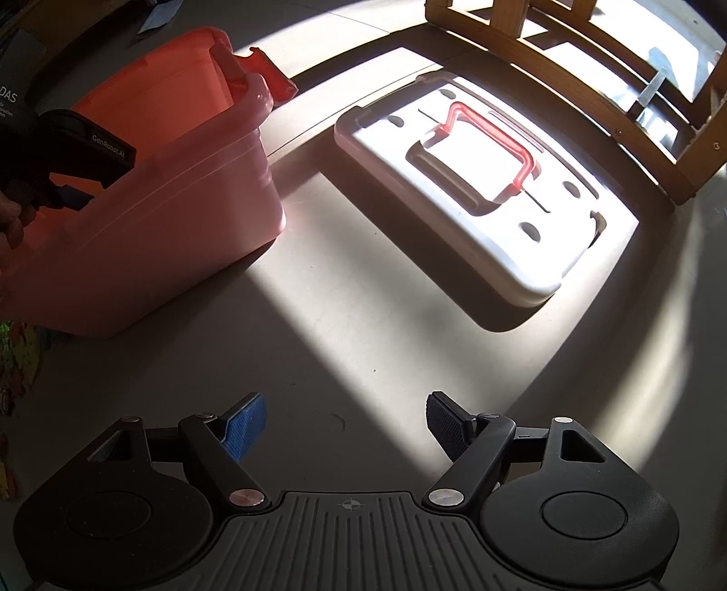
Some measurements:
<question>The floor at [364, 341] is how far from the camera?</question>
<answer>27.4 cm</answer>
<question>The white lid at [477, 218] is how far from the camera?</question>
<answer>27.3 cm</answer>
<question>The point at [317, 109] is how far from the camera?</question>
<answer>35.5 cm</answer>
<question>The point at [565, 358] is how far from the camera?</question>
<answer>25.3 cm</answer>
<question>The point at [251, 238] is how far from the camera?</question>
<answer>28.0 cm</answer>
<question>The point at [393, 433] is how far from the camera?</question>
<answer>25.2 cm</answer>
